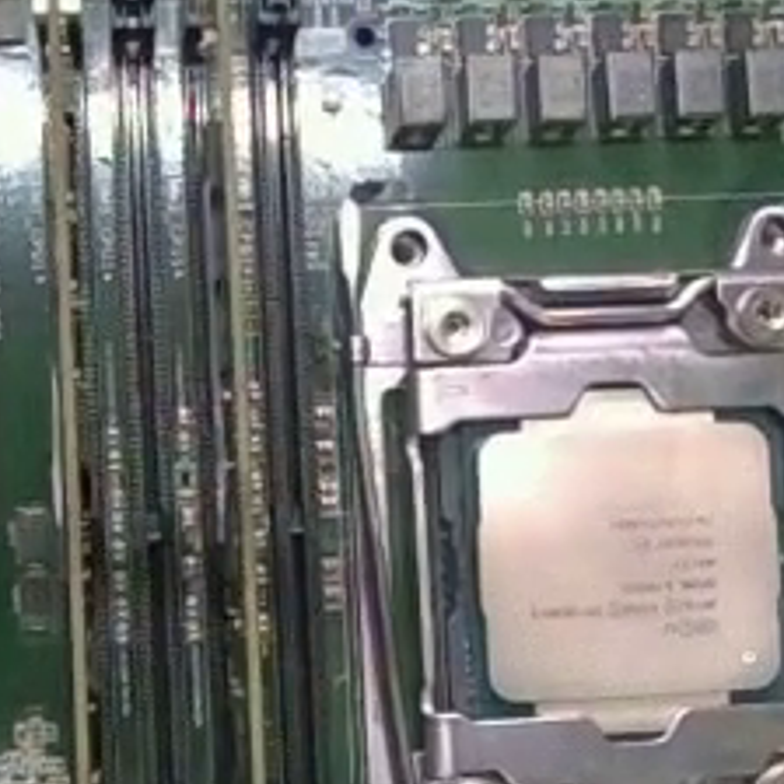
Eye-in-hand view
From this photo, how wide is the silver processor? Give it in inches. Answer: 1.7 inches.
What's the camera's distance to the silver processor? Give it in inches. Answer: 7.8 inches.
